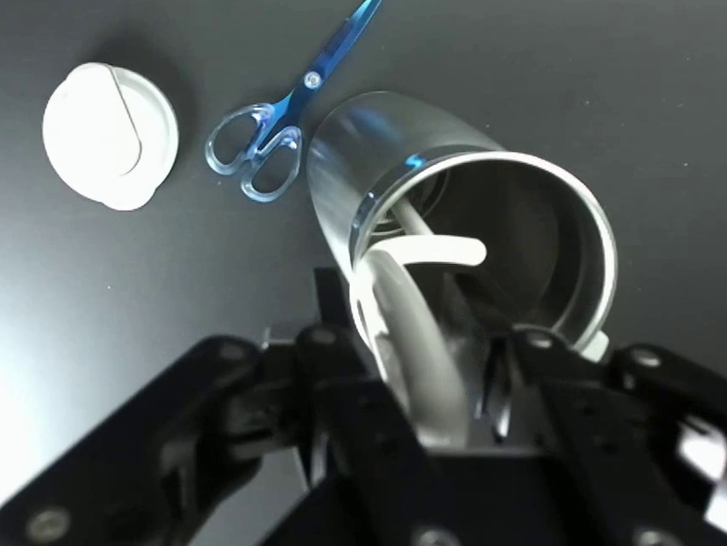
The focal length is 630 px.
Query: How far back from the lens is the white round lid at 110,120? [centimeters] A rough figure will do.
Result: 40
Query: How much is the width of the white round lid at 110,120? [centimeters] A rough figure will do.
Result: 9
